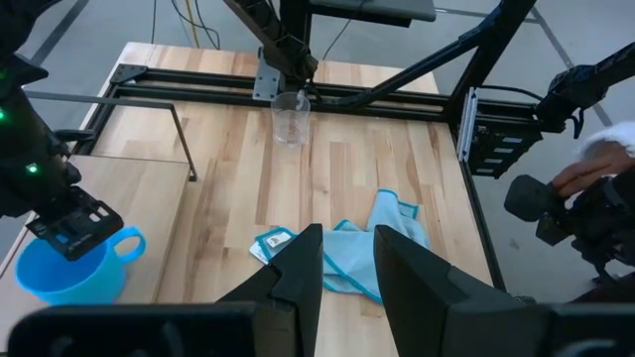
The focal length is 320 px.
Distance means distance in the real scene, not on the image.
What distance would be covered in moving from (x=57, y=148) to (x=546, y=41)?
345.3cm

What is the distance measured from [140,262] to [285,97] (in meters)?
0.42

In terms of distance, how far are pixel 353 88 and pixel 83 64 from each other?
216.2cm

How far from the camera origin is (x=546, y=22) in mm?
2896

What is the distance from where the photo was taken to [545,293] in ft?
4.47

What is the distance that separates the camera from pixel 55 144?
0.29 meters

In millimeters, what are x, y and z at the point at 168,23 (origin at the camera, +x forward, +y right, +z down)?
(2325, -1112, -1159)

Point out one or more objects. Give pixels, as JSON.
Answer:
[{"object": "handle", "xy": [128, 243]}]

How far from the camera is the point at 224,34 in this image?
209.2 cm

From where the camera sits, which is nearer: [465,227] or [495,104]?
[465,227]

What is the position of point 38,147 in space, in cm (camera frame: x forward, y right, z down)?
(27.8, -24.7, -3.0)

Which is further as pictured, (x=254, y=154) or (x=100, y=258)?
(x=254, y=154)

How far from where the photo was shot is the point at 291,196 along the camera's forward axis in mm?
627

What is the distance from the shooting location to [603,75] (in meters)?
0.65

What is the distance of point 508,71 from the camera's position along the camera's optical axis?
2356 millimetres

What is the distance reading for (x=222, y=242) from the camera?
55.4cm

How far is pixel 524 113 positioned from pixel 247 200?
0.73 metres

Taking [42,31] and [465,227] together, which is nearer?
[465,227]
